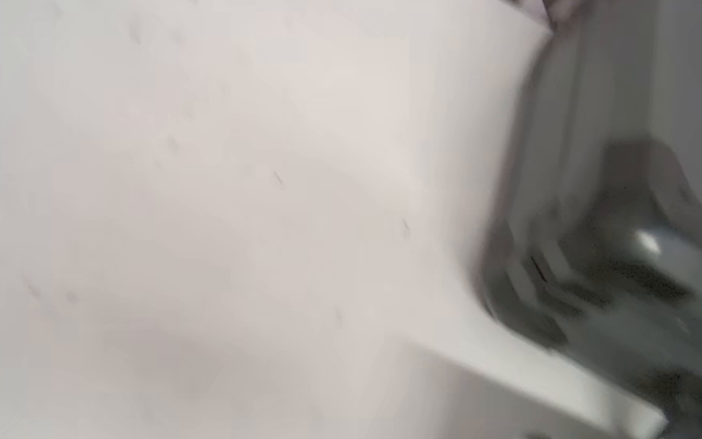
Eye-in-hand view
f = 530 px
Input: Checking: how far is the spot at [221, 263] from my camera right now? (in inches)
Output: 10.2
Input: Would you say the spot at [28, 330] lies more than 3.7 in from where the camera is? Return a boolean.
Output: true
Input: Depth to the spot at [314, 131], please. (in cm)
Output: 32.5
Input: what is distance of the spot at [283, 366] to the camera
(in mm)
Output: 247
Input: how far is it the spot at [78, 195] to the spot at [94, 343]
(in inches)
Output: 2.9
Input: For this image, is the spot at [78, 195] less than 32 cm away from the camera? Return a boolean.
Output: true
